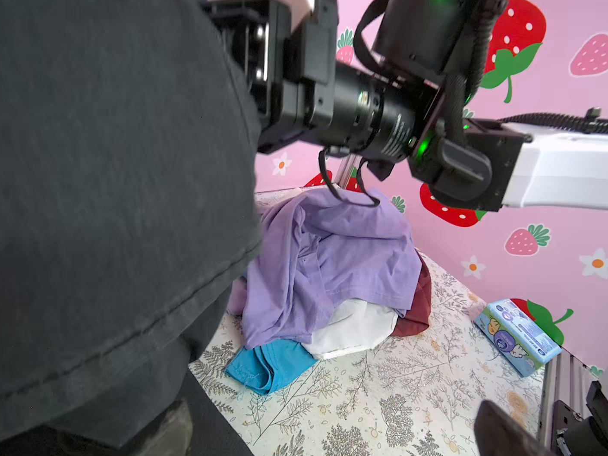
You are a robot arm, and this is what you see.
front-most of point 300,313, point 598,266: point 300,313
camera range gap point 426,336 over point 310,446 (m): 0.194
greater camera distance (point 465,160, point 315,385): point 315,385
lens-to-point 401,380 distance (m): 0.421
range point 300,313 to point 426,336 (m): 0.267
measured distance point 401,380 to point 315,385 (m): 0.145
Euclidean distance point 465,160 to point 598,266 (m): 0.635
